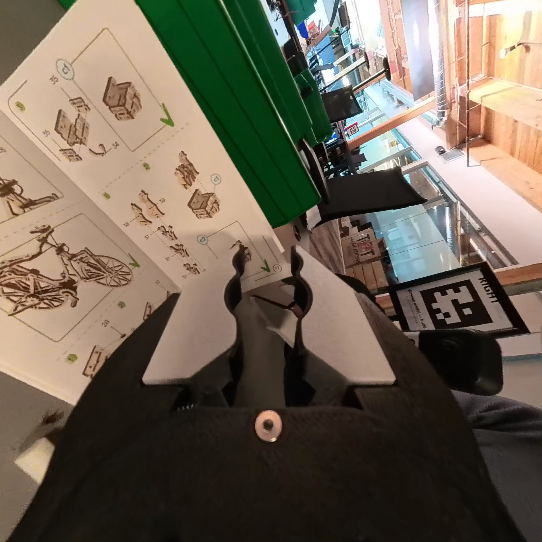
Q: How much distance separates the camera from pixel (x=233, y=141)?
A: approx. 22.1 cm
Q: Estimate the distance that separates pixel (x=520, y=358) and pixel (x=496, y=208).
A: approx. 269.2 cm
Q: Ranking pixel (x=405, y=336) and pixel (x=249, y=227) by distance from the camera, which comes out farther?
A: pixel (x=249, y=227)
